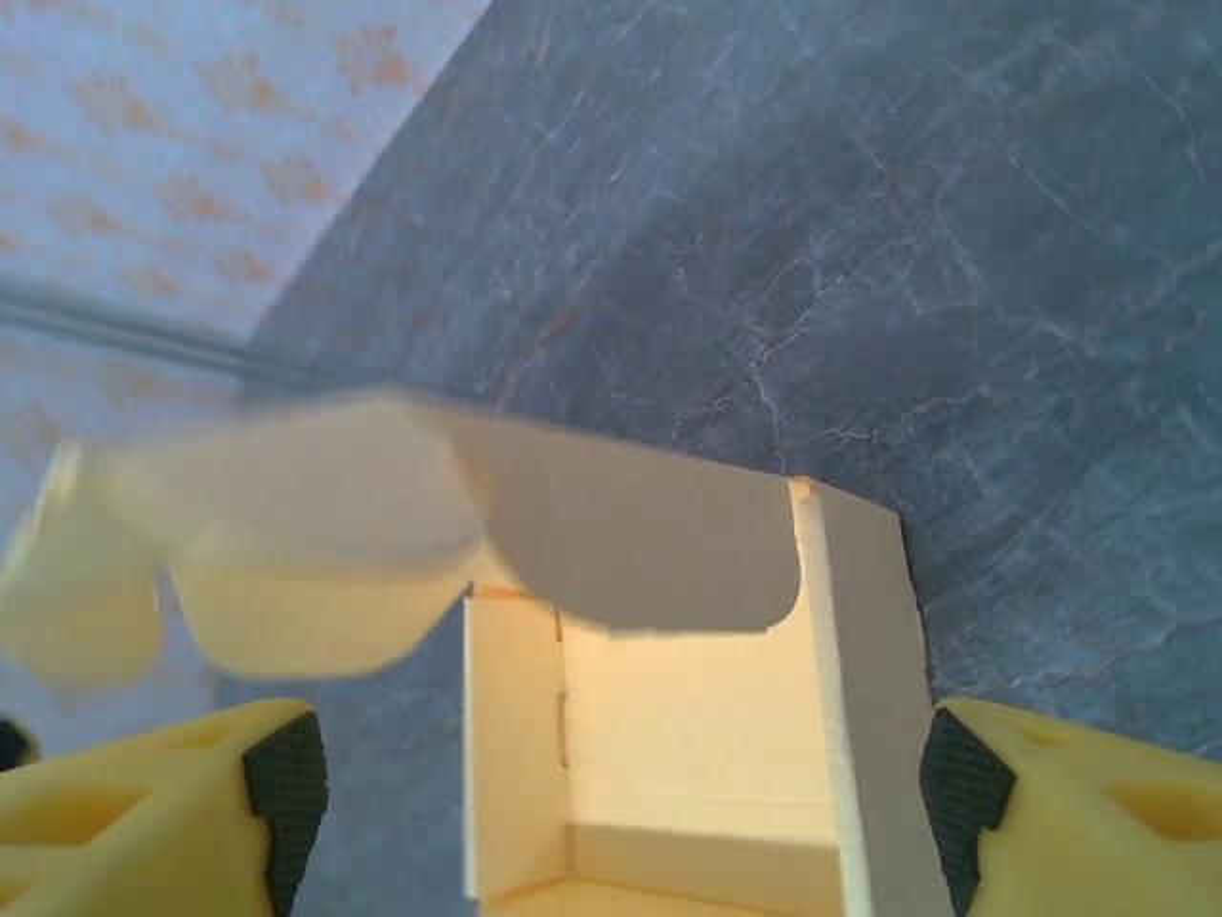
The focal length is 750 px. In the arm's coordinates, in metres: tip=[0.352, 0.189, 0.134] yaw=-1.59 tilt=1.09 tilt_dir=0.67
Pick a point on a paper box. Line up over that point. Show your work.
Paper box: at (697, 696)
Going straight down, the gripper lands at: (1028, 709)
Error right in the picture ≈ -0.099 m
Error up in the picture ≈ 0.001 m
Picture right, in the arm's axes = (cos(yaw), sin(yaw)) = (cos(-1.59), sin(-1.59)) = (-0.019, -1.000)
Picture up, in the arm's axes = (-sin(yaw), cos(yaw)) = (1.000, -0.019)
Move = error right · picture right + error up · picture up = -0.099 · (-0.019, -1.000) + 0.001 · (1.000, -0.019) = (0.003, 0.099) m
Goal = tip + move = (0.352, 0.189) + (0.003, 0.099) = (0.355, 0.288) m
Distance to move = √(0.003² + 0.099²) = 0.099 m
Lined up before the move (within 0.02 m)? 0.099 ≥ 0.02, so no
